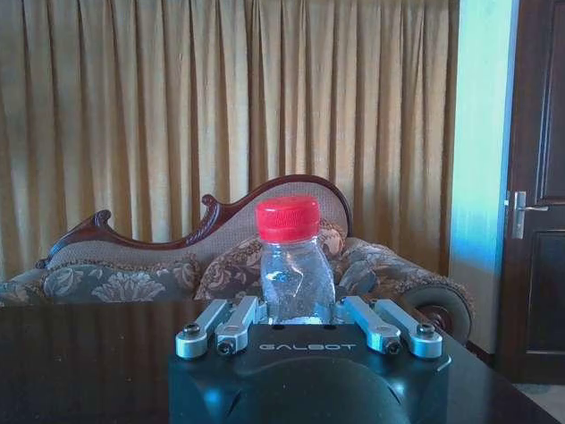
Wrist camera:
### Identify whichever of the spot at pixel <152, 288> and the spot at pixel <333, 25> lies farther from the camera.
spot at pixel <333, 25>

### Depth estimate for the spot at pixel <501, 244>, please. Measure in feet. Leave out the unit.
5.9

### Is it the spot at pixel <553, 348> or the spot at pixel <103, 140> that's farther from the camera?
spot at pixel <103, 140>

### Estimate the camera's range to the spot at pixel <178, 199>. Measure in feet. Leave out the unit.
8.0

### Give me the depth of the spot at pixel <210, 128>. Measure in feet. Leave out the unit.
7.8

